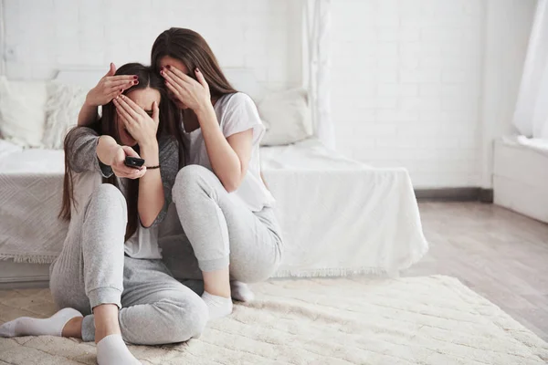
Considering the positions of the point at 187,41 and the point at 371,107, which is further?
the point at 371,107

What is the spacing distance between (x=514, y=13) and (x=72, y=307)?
3.60 meters

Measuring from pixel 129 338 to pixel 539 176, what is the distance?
9.27 feet

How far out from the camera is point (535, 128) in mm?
4027

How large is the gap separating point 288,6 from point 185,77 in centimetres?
271

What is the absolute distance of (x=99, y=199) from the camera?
5.35ft

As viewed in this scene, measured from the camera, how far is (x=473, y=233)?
11.0ft

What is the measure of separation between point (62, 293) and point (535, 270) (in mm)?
1838

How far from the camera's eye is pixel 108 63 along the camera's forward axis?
13.8ft

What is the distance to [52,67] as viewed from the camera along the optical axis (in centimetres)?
414

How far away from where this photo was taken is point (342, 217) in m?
2.38

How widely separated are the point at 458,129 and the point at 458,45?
575 millimetres

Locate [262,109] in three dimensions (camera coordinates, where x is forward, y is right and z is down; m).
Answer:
(3.94, -0.07, -0.44)

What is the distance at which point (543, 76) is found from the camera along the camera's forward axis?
3.90 meters

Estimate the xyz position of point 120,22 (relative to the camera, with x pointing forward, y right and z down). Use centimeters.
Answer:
(420, -100, -104)

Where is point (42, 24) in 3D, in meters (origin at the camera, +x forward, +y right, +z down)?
(4.12, -1.48, -1.01)

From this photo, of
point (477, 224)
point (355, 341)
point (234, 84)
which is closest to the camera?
point (355, 341)

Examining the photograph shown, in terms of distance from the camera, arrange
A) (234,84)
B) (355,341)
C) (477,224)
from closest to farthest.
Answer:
(355,341) < (477,224) < (234,84)

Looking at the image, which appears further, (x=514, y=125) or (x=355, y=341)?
(x=514, y=125)

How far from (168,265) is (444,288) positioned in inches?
39.0

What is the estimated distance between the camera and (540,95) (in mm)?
3941

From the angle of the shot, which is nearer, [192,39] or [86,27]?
[192,39]

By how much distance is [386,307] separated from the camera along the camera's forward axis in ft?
6.83
